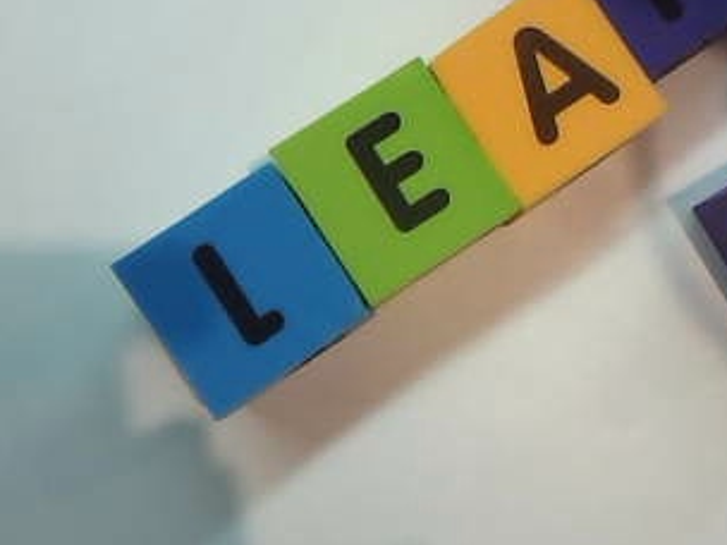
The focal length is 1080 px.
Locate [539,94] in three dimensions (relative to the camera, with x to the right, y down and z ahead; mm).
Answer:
(47, -48, 290)

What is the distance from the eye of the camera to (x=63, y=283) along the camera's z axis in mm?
345

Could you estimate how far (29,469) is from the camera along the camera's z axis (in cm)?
34.3

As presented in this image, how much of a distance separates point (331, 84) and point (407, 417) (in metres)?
0.107

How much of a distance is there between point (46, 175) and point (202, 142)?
0.048m

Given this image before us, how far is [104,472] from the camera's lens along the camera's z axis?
342 mm

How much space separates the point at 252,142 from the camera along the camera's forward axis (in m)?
0.344

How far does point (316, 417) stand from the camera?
0.341 metres

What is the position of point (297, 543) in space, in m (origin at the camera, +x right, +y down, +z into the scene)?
(-0.020, 0.083, 0.340)

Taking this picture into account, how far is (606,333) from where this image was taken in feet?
1.114

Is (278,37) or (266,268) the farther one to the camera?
(278,37)

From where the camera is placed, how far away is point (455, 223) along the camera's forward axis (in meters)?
0.289

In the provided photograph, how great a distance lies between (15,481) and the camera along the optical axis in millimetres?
343

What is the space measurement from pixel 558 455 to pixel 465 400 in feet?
0.112

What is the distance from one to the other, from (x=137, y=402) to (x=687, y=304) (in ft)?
0.573

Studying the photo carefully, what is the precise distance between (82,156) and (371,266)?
0.362 ft

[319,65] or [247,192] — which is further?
[319,65]

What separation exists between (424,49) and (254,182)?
86mm

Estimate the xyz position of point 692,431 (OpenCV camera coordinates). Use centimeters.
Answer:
(10.4, 5.1, 33.8)

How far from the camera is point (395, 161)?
289 millimetres
